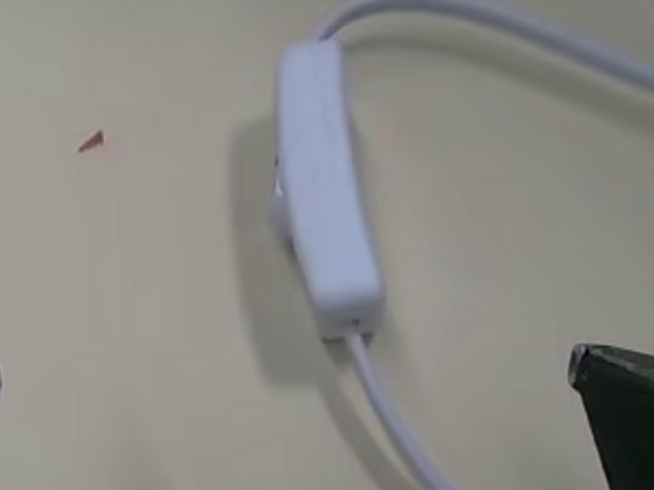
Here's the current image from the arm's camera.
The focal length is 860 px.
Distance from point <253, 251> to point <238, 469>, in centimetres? roughly 5.0 centimetres
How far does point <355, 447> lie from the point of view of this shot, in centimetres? roughly 18.0 centimetres
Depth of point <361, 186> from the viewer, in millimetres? roughly 207 millimetres
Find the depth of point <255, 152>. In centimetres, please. roughly 20.6 centimetres
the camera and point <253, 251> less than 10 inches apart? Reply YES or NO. YES
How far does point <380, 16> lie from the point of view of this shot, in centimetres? roughly 22.6 centimetres
